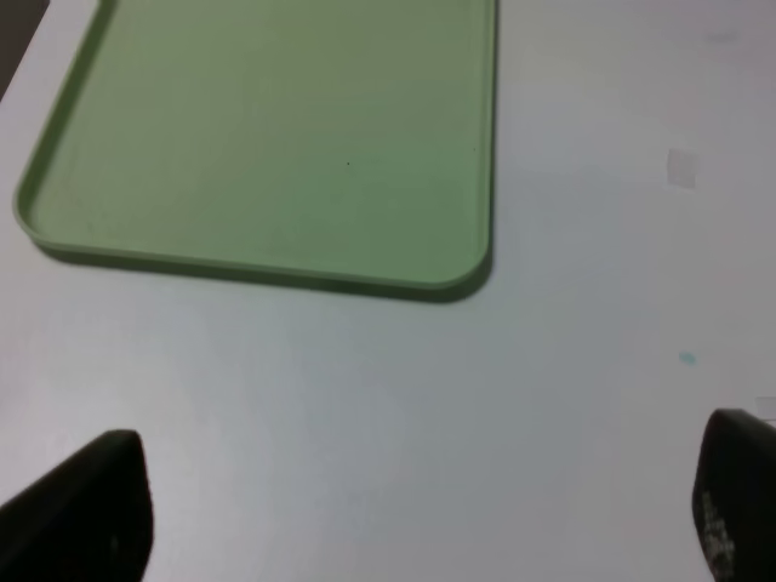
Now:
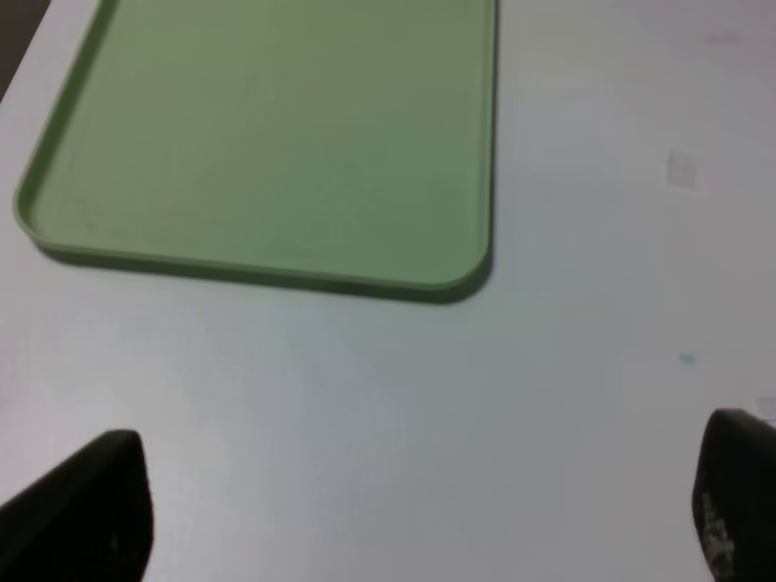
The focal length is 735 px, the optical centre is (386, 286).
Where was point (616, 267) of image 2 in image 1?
[616, 267]
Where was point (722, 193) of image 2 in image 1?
[721, 193]
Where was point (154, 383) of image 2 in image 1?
[154, 383]
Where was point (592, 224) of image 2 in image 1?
[592, 224]
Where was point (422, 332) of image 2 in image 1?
[422, 332]
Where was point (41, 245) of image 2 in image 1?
[41, 244]
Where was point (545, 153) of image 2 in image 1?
[544, 153]
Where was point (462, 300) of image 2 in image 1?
[463, 298]
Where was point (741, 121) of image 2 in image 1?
[740, 121]
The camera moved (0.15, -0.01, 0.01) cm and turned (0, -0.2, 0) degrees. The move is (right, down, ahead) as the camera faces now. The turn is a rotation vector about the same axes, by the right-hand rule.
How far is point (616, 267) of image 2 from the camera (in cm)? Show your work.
Same point in image 1: (616, 267)
Lens distortion: small
With the camera's turn undone = (616, 267) rotated by (0, 0.2, 0) degrees = (619, 267)
Shift in x = 619 - 616 = 3 px, too small to triangulate
Estimated depth ≈ 42.3 cm
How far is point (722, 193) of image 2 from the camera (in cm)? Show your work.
Same point in image 1: (721, 193)
Lens distortion: small
With the camera's turn undone = (721, 193) rotated by (0, 0.2, 0) degrees = (724, 193)
Shift in x = 724 - 722 = 2 px, too small to triangulate
Estimated depth ≈ 45.6 cm
